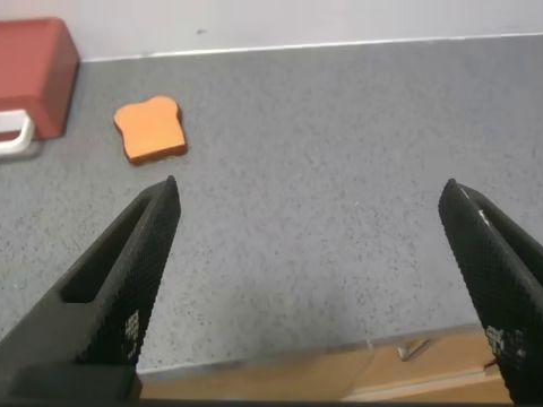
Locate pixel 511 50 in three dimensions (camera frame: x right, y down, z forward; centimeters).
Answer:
(47.0, -29.9, 70.2)

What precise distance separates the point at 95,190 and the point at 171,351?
24.6 centimetres

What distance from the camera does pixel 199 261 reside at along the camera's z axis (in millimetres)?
428

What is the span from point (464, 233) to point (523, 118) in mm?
607

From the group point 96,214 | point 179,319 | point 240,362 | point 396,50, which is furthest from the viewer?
point 396,50

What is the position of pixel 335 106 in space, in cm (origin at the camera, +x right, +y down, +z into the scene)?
(10.4, -15.7, 59.6)

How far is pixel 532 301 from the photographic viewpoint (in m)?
0.076

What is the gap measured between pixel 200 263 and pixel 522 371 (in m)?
0.375

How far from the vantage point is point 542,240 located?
1.449ft

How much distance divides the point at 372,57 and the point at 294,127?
248 millimetres

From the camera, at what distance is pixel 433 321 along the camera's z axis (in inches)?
15.05

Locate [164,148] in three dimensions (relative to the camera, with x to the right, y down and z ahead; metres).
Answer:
(-0.147, -0.075, 0.511)

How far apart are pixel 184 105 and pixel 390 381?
0.496m

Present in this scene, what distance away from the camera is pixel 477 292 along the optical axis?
3.88 inches

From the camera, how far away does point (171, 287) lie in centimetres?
40.8

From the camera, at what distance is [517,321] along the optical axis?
8.1 cm

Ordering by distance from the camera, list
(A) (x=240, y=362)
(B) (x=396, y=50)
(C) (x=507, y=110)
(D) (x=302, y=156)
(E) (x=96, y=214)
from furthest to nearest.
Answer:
1. (B) (x=396, y=50)
2. (C) (x=507, y=110)
3. (D) (x=302, y=156)
4. (E) (x=96, y=214)
5. (A) (x=240, y=362)

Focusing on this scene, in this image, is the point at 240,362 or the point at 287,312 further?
the point at 287,312

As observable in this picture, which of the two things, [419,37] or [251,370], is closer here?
[251,370]

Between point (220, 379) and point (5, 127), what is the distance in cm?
44.9

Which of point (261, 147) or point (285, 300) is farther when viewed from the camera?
point (261, 147)

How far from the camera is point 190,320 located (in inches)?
15.20

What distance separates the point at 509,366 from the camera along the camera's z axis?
83 millimetres
